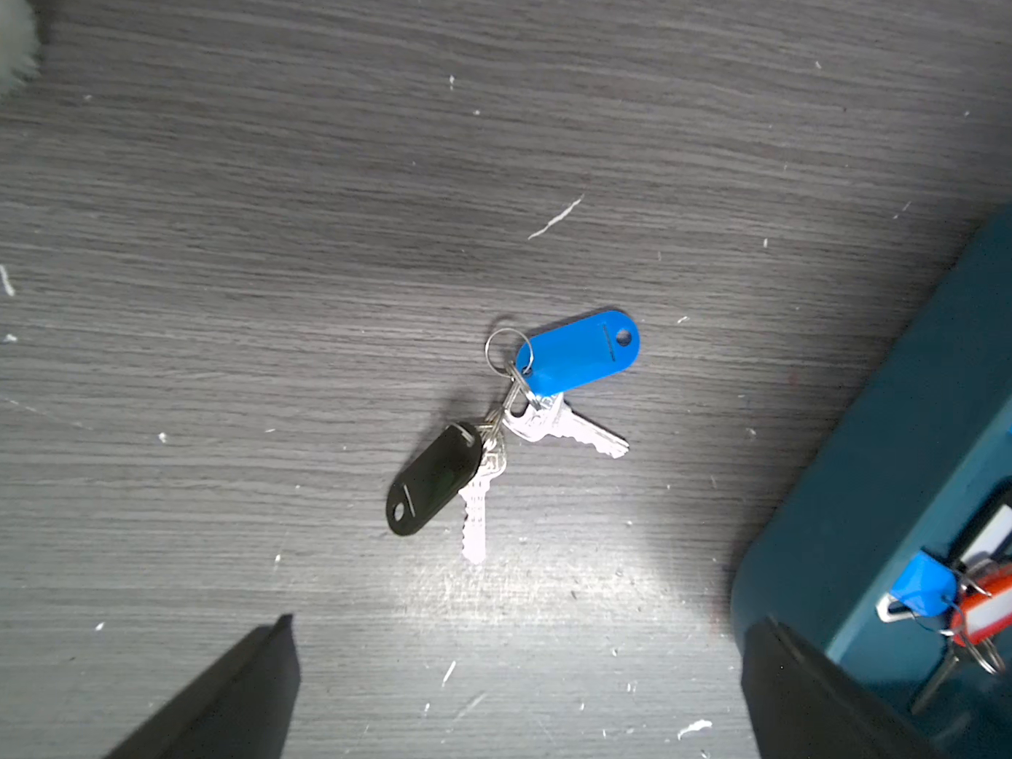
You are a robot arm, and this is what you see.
Prompt: How long is it, the blue tag at x=583, y=350?
Response: 45 mm end to end.

Prompt: How wide is the blue tag at x=583, y=350 from the gripper's point of view?
Response: My estimate is 22 mm.

